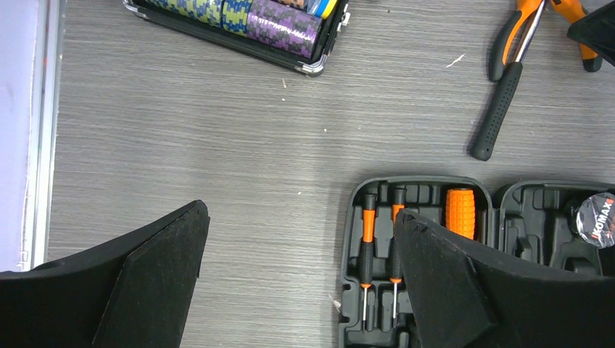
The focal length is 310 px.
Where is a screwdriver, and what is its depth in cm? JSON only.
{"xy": [365, 254], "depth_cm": 31.2}
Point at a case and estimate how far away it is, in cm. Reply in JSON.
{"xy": [521, 217], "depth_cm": 32.4}
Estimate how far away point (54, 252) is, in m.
0.339
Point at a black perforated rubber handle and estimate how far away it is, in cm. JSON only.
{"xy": [502, 96], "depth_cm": 32.3}
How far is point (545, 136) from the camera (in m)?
0.337
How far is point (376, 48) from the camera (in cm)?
33.7
